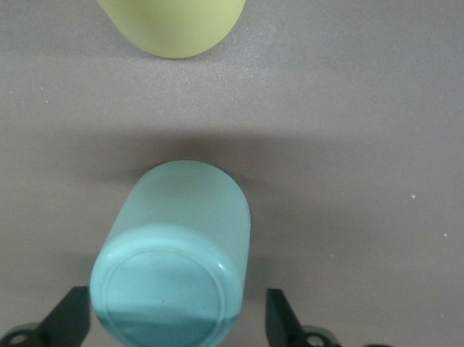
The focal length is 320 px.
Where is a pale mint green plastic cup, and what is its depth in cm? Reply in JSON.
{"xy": [169, 271], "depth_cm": 10.9}
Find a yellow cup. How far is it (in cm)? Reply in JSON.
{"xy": [172, 20], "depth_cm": 12.2}
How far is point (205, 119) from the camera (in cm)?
17.9
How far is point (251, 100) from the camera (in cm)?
17.5
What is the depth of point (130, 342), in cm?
11.9
